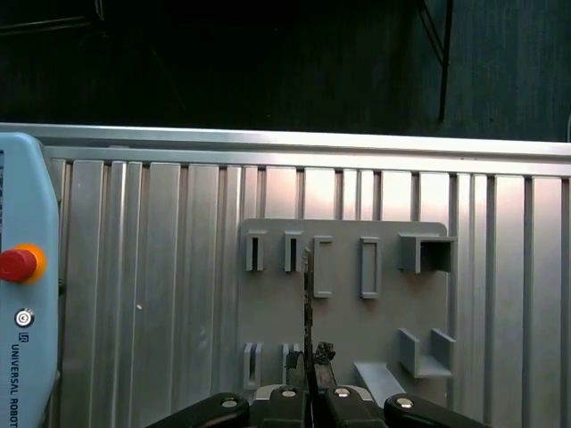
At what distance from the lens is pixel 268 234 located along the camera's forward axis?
352 mm

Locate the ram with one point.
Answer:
(308,304)

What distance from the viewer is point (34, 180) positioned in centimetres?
32.3

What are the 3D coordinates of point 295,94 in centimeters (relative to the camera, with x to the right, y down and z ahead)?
(3.9, -42.1, 119.3)

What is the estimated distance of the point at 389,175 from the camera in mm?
363

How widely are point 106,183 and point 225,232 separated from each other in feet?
0.44

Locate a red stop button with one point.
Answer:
[18,264]

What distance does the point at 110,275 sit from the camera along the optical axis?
35.5 centimetres

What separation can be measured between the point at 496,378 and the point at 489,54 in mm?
1247

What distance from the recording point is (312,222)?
13.91 inches

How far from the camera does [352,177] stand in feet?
1.19

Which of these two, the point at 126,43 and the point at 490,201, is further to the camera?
the point at 126,43

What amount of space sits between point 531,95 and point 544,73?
0.10 metres

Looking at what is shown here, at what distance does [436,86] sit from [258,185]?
109.2cm

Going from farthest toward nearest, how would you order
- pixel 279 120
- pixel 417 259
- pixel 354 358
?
pixel 279 120, pixel 354 358, pixel 417 259

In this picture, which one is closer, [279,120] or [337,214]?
[337,214]

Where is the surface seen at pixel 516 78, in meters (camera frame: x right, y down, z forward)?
(0.813, -0.491, 1.225)

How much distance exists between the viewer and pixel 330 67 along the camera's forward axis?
1200mm

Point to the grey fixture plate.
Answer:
[384, 312]

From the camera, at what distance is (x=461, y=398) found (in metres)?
0.35
